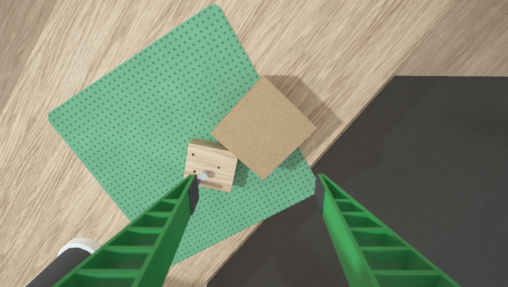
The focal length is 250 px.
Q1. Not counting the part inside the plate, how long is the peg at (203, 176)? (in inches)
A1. 0.6

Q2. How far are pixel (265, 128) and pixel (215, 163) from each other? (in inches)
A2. 4.8

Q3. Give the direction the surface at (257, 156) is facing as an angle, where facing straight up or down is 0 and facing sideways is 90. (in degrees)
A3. 0

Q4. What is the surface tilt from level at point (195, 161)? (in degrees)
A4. 0

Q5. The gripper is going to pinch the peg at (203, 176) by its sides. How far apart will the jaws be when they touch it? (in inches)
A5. 0.6

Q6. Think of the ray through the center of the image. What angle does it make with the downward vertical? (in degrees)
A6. 16

